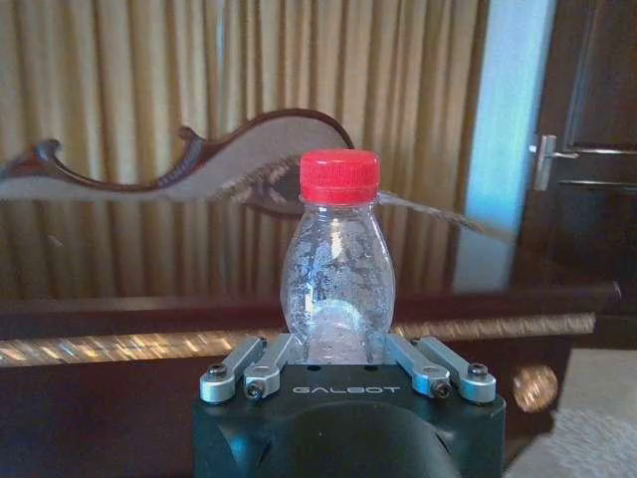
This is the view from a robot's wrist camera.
Operator: how far the spot at pixel (x=625, y=142) from the spot at pixel (x=160, y=102)
[A] 3 feet
[B] 7 feet
[C] 4 feet
Robot: B
Operator: Is the spot at pixel (x=194, y=24) at a shallower depth than the spot at pixel (x=625, y=142)?
[A] No
[B] Yes
Robot: A
Operator: Tell me if the spot at pixel (x=531, y=343) is farther away than the spot at pixel (x=160, y=102).
[A] No
[B] Yes
Robot: A
Operator: Please determine how far apart the spot at pixel (x=531, y=343) and the spot at pixel (x=448, y=21) are.
[A] 5 feet
[B] 9 feet
Robot: B
Operator: How far is the spot at pixel (x=631, y=355) from me, looking through this camera? Round it.
Robot: 6 feet
Operator: The spot at pixel (x=520, y=435) or the spot at pixel (x=448, y=21): which one is nearer the camera?
[A] the spot at pixel (x=520, y=435)
[B] the spot at pixel (x=448, y=21)
Robot: A
